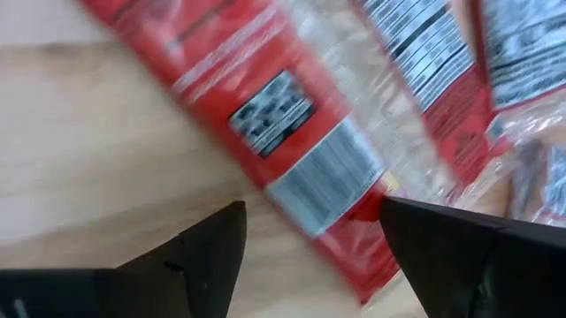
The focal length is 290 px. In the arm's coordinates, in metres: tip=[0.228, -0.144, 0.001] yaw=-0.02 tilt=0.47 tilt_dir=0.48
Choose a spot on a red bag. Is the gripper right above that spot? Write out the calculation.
Red bag: pixel (292, 150)
Going straight down, the gripper lands at: (311, 212)
Gap right in the image ≈ -0.012 m
Gap up in the image ≈ 0.025 m
Image right, in the arm's axes = (cos(yaw), sin(yaw)) = (cos(-0.02), sin(-0.02)) = (1.000, -0.020)
Image up, in the arm's axes = (-sin(yaw), cos(yaw)) = (0.020, 1.000)
Move = gap right * image right + gap up * image up = -0.012 * (1.000, -0.020) + 0.025 * (0.020, 1.000) = (-0.011, 0.025) m
Goal = tip + move = (0.228, -0.144) + (-0.011, 0.025) = (0.217, -0.119) m
Distance to move = sqrt((-0.011)^2 + 0.025^2) = 0.027 m
Lined up (within 0.02 m)? 0.027 >= 0.02, so no
